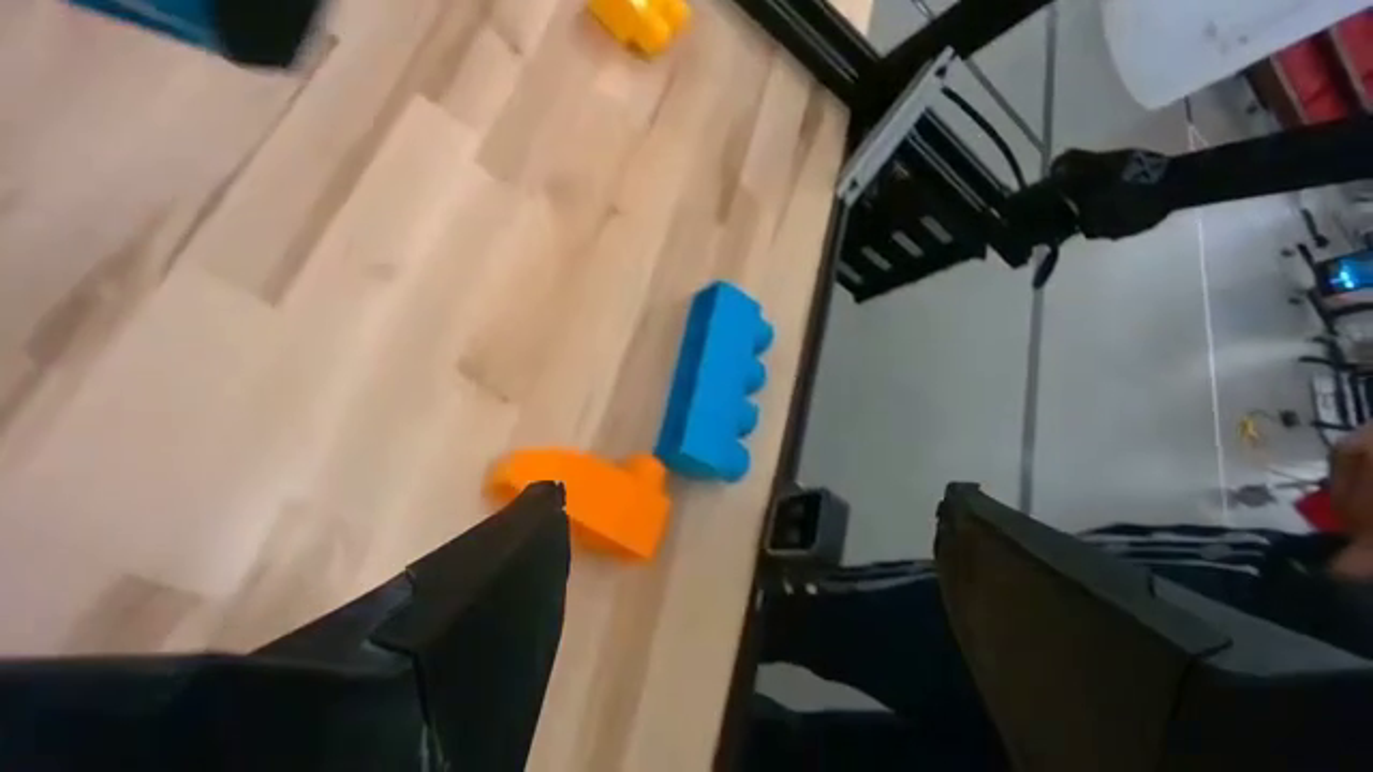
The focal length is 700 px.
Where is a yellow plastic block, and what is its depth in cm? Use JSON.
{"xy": [640, 35], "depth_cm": 49.6}
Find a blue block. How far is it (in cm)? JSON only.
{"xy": [726, 339], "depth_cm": 45.9}
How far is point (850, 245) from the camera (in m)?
0.816
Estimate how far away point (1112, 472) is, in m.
2.858
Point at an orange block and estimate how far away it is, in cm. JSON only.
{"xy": [616, 492], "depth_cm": 38.0}
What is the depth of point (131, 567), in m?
0.275
